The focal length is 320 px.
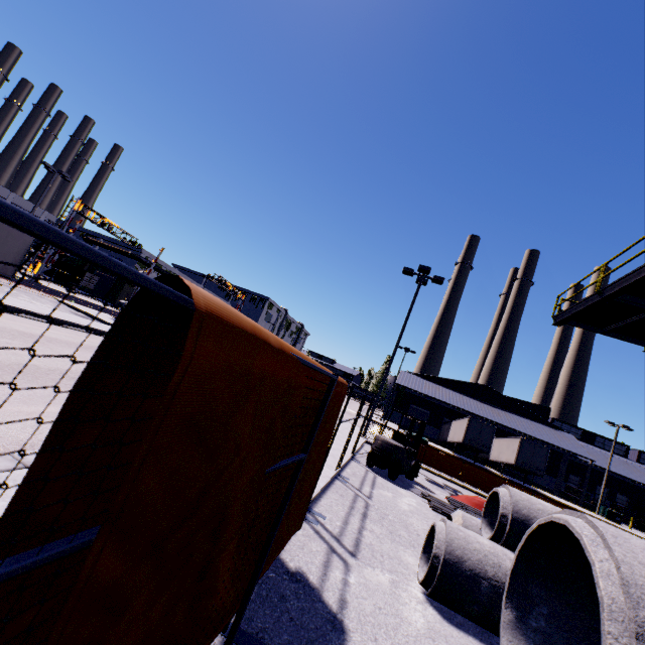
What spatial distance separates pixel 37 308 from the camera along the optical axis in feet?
48.9

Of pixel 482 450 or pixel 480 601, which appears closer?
pixel 480 601

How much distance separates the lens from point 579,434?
5138 centimetres

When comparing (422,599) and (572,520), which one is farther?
(422,599)

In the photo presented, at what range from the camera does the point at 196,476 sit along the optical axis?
3.39ft

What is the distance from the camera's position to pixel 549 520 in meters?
3.49

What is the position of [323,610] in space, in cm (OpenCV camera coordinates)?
(1, 302, 338)

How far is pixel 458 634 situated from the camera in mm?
3934

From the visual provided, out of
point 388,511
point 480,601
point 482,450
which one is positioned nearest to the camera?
point 480,601

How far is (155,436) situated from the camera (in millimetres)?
756

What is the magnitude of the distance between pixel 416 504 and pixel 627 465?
56133mm

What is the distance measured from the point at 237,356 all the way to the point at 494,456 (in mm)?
44252

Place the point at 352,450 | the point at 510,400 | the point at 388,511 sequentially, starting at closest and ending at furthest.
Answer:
the point at 388,511 → the point at 352,450 → the point at 510,400

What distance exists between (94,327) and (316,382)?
18.4 m

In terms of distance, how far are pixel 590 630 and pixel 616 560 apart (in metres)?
1.90

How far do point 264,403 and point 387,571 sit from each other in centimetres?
482

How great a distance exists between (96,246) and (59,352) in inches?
2366

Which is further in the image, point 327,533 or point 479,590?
point 327,533

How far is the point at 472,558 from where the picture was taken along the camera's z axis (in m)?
4.41

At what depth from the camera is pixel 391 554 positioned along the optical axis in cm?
532

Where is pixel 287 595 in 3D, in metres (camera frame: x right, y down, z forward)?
(-0.37, 2.87, 3.39)

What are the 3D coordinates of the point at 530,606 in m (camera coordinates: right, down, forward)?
(2.42, 3.30, 3.75)

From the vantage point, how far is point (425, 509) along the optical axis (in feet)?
29.3
